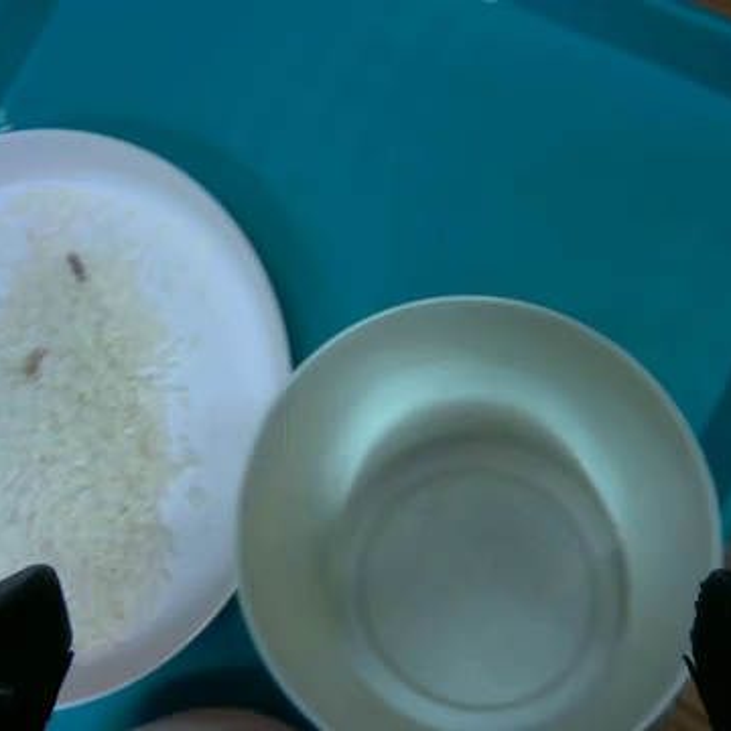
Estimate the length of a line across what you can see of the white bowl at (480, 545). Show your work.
True size ≈ 11.8 cm
Edge pixels: (240, 513), (715, 513)
Apparent size = 715 - 240 = 475 px
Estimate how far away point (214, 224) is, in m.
0.212
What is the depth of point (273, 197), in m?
0.229
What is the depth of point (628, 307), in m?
0.208
